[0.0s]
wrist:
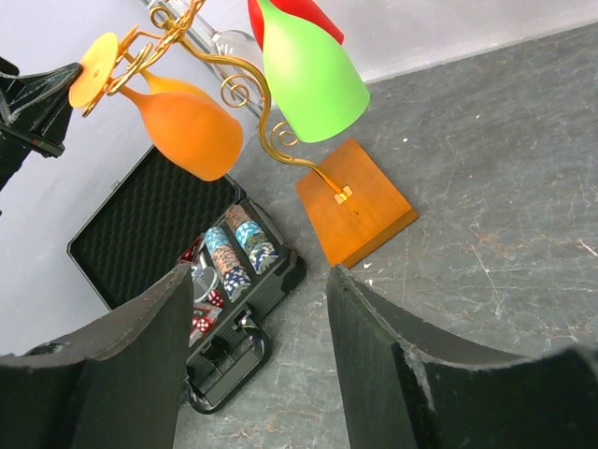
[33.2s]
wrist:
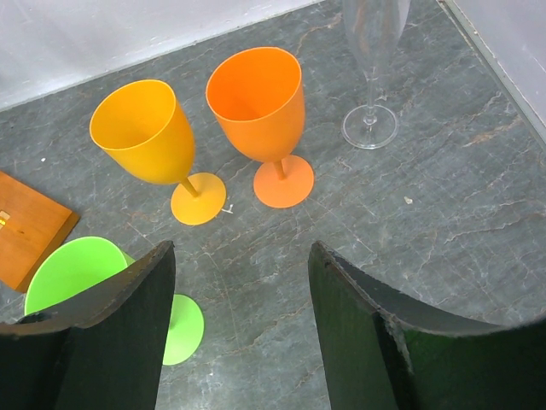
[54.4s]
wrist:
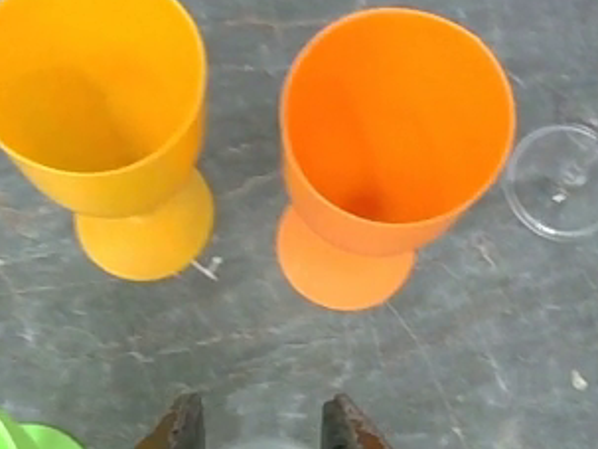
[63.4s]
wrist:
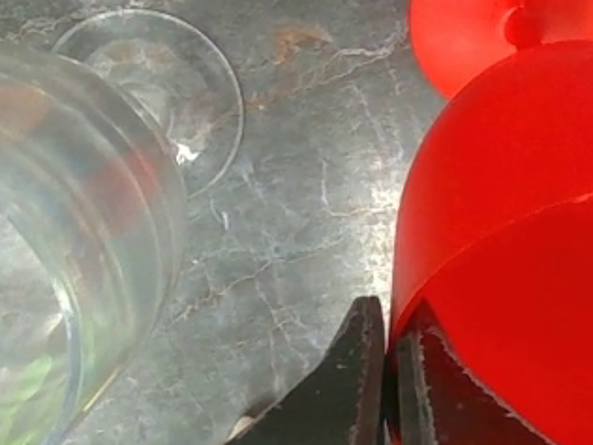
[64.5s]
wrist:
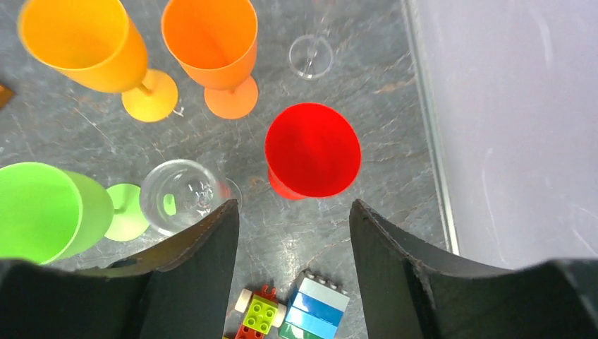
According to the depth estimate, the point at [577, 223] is twenty-nine centimetres from the camera.
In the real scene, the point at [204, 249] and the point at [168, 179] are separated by seventeen centimetres, point to point.
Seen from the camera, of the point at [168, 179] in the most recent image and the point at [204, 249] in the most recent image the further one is the point at [168, 179] in the most recent image.
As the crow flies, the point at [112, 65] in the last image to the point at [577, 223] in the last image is forty-five centimetres.
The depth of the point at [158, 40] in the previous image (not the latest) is twenty-eight centimetres.
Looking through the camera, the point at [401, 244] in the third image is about thirty-three centimetres away.
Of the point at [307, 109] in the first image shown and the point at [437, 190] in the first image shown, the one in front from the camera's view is the point at [307, 109] in the first image shown.
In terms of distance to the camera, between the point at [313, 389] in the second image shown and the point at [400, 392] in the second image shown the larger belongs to the point at [313, 389] in the second image shown.
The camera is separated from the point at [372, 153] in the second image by forty-five centimetres.
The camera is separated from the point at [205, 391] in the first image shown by fifty-two centimetres.
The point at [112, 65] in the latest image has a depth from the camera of twenty-six centimetres.
